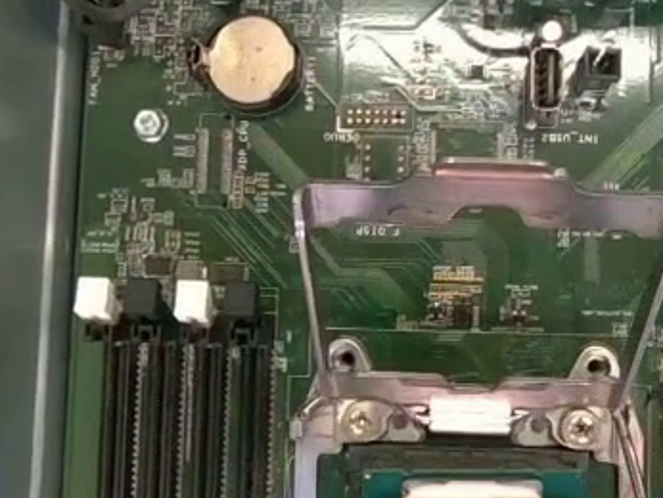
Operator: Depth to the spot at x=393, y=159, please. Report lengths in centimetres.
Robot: 17.2 centimeters.
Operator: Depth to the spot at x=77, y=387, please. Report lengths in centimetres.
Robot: 17.5 centimeters.
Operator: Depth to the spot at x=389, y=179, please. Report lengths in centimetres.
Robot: 17.2 centimeters.
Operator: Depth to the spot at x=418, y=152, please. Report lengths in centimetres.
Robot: 17.1 centimeters.
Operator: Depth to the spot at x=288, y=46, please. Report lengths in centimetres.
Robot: 17.1 centimeters.
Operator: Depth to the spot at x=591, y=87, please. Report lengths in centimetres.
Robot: 16.3 centimeters.
